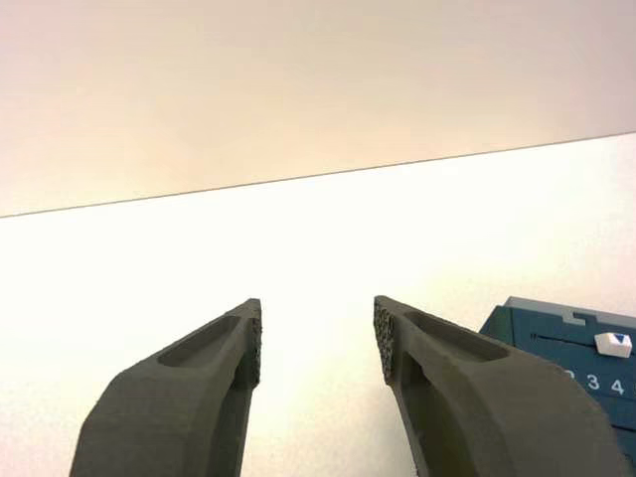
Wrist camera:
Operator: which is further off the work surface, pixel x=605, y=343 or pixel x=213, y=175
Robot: pixel x=605, y=343
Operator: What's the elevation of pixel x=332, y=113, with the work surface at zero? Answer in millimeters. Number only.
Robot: 86
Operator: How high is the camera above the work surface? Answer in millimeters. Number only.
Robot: 377
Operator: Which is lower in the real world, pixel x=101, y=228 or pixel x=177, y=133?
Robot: pixel x=101, y=228
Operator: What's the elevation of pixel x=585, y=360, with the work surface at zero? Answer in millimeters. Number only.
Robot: 88
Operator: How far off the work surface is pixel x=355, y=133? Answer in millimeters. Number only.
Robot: 56
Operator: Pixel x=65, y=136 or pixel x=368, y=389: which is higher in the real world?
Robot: pixel x=65, y=136
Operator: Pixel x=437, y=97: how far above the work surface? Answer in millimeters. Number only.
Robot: 92
